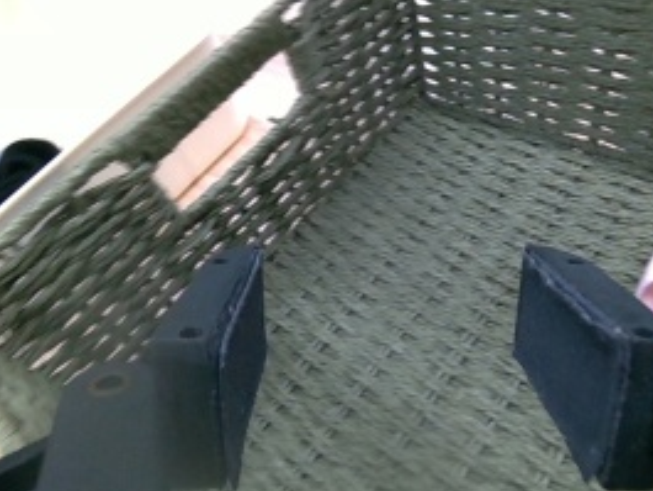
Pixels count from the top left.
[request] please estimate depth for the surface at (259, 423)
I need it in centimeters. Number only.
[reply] 24
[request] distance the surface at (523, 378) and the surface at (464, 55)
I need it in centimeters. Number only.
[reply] 17
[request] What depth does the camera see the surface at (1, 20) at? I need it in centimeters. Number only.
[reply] 47
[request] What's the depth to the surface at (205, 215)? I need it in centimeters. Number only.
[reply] 24
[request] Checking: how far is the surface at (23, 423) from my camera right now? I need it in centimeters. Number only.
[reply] 15
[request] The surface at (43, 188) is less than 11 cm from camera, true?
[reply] No
